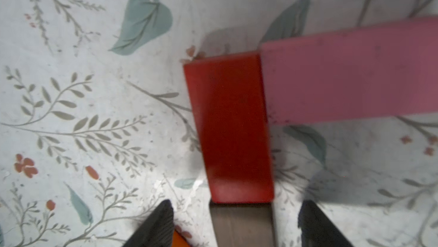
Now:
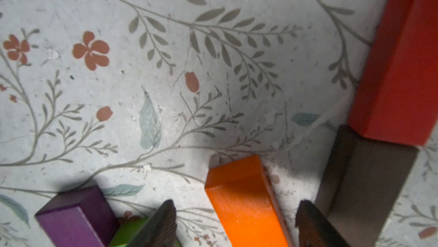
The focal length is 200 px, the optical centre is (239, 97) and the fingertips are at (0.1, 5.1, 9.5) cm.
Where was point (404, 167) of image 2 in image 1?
[265, 222]
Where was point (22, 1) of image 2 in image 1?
out of view
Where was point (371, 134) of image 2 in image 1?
[222, 199]
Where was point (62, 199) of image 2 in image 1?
out of view
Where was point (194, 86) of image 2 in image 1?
[95, 175]
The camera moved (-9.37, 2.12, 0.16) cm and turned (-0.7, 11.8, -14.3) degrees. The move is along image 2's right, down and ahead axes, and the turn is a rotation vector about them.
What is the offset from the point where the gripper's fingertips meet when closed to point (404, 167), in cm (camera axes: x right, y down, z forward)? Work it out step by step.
Same point in image 1: (265, 222)
Lens distortion: small
With the camera's turn undone = (265, 222) rotated by (0.7, -11.8, 14.3) degrees = (193, 217)
Disparity in x = 193 − 404 = -211 px
Pixels from centre = 193 − 239 = -46 px
Depth = (focal length × move right − pixels from centre × move ahead) ÷ disparity = (200 × (-9.37) − (-46) × 0.16) ÷ (-211) = (-1874 − (-7.36)) ÷ (-211) = -1866.64 ÷ (-211) = 8.8 cm
Right of the camera ≈ 7.3 cm
Down from the camera ≈ 2.9 cm
From the fingertips = (right, down, depth) − fingertips = (7.3, 2.9, 8.8) − (0.1, 5.1, 9.5) = (7.2, -2.2, -0.7) cm
If I closed now, would that point be between the fingertips? no
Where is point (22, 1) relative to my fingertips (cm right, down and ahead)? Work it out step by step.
Same point in image 1: out of view, so can't triangulate
Depth by eye ≈ 8.7 cm
Right of the camera ≈ -9.5 cm
Down from the camera ≈ -3.9 cm
From the fingertips = (right, down, depth) − fingertips = (-9.5, -3.9, 8.7) − (0.1, 5.1, 9.5) = (-9.6, -9.0, -0.8) cm
If I closed now, would that point be between the fingertips? no
